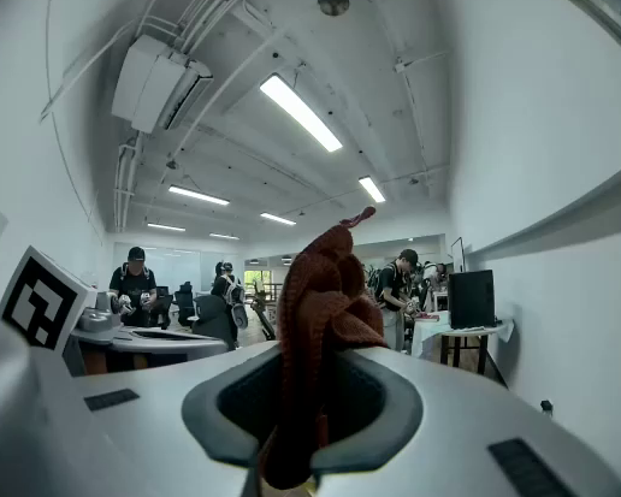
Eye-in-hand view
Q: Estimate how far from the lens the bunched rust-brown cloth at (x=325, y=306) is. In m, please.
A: Around 0.086 metres.
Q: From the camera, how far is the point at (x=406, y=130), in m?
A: Around 2.339 metres.
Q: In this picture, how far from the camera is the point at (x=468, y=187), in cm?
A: Around 195.7 centimetres.
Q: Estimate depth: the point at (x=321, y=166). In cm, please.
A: Around 356.7 centimetres.
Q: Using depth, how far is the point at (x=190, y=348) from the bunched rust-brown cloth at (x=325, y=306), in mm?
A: Around 124 millimetres.
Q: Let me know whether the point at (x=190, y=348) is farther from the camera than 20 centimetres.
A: Nope.
